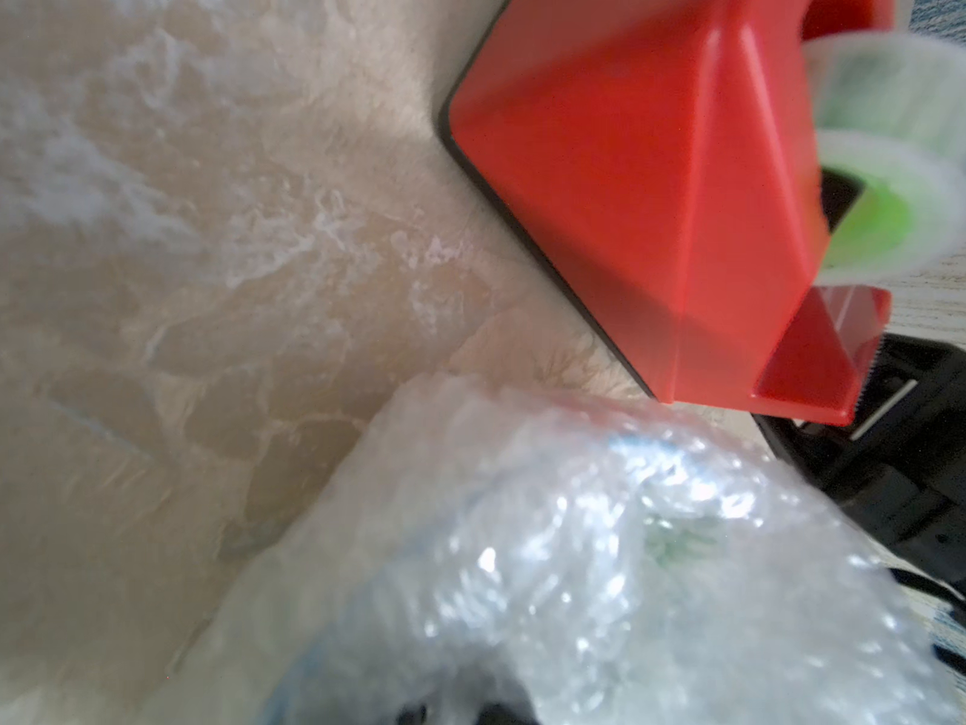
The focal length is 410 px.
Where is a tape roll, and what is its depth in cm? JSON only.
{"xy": [912, 102], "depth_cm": 6.8}
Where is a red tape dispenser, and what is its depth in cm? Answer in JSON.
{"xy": [629, 117], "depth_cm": 6.7}
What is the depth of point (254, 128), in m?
0.075
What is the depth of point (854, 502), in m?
0.149
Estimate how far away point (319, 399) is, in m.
0.093
